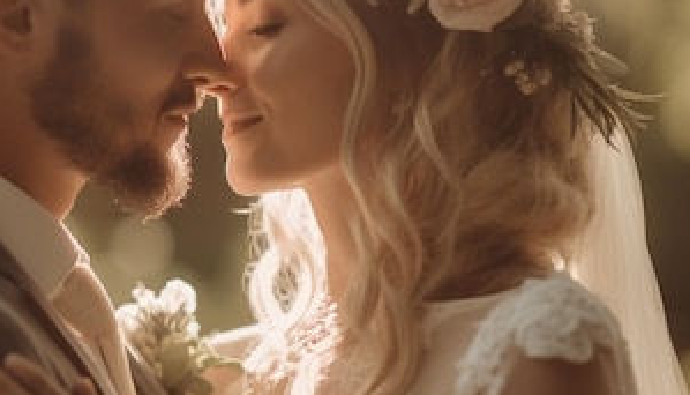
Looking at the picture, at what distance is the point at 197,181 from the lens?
271 inches

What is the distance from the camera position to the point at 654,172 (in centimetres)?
713

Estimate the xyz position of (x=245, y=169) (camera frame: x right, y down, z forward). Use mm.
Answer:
(-178, -50, 3515)

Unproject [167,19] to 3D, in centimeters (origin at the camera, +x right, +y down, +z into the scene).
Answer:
(-29, -29, 320)

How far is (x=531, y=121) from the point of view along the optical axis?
3473mm

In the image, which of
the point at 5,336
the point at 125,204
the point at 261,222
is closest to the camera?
the point at 5,336

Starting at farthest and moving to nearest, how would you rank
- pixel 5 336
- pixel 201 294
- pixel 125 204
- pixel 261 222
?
1. pixel 201 294
2. pixel 261 222
3. pixel 125 204
4. pixel 5 336

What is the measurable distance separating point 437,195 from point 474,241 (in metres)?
0.10

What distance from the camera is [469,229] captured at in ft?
11.3

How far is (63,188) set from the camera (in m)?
3.13

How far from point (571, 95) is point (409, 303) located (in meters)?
0.47

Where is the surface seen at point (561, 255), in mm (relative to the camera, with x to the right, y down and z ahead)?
(387, 103, 3532)

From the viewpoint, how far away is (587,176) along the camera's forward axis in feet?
11.7

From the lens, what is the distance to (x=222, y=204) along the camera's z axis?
6.79m

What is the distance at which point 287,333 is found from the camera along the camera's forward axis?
3.79 metres

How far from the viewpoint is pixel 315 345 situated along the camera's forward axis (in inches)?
144

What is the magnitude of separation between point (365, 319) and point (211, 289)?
2517mm

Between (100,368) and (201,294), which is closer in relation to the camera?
(100,368)

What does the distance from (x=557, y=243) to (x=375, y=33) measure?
49 cm

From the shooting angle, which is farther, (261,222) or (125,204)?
(261,222)

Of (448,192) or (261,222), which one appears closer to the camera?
(448,192)

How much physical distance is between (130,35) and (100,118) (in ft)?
0.48
